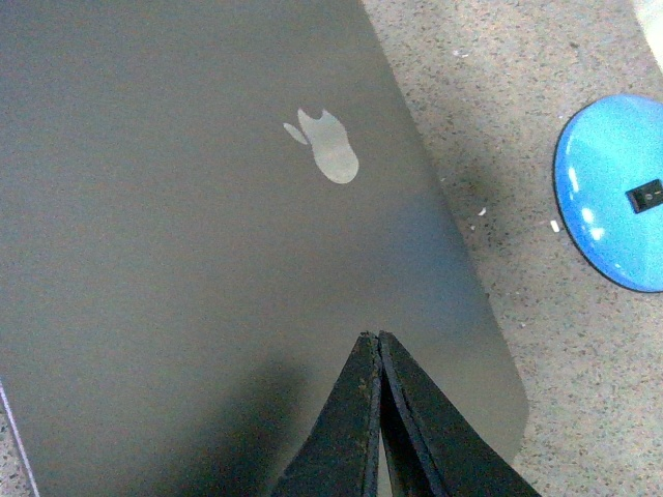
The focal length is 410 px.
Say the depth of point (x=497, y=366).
Looks like 230 millimetres.
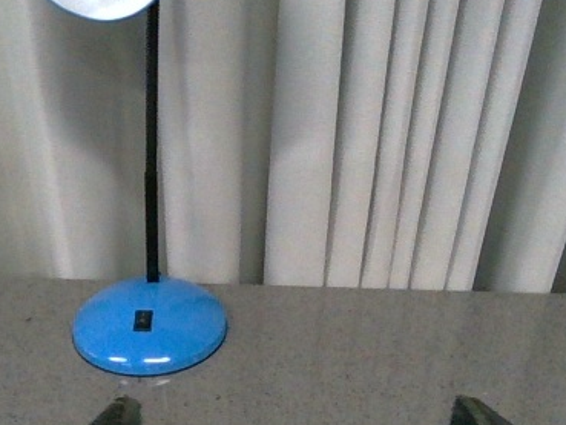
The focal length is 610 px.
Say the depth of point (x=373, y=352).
Looks like 534 millimetres.
